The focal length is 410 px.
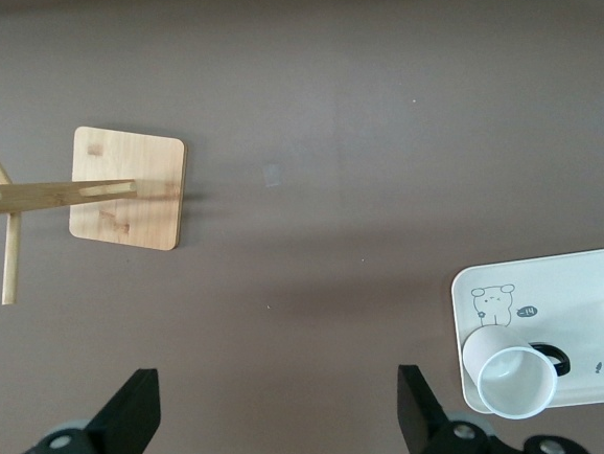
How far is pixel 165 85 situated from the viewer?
1.848ft

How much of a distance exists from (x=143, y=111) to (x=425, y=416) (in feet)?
1.863

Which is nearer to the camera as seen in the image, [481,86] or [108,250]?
[481,86]

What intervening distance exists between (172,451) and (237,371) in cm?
17.4

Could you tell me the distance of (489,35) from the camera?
1.703 feet

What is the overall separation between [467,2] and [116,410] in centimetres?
59.1

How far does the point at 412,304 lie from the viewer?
0.575 meters

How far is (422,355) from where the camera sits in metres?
0.583

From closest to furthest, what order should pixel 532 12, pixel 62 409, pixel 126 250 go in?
pixel 532 12
pixel 126 250
pixel 62 409

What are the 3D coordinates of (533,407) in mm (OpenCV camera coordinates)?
(288, 225, 499)

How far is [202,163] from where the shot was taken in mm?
574

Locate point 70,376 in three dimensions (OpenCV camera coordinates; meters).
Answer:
(-0.363, 0.233, 0.635)

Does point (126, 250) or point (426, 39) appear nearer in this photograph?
point (426, 39)

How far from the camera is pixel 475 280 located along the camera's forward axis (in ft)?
1.840

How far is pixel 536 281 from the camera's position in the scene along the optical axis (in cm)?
55.4

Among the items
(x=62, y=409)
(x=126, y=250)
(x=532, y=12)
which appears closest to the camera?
(x=532, y=12)

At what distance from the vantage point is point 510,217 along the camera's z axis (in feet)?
1.796

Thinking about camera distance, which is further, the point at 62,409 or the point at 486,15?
the point at 62,409

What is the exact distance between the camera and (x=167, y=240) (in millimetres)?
584

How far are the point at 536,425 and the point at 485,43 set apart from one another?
0.543 metres

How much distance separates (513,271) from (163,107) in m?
0.539

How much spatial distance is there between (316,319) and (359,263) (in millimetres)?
105

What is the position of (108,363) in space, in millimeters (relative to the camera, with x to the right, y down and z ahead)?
(-300, 211, 627)
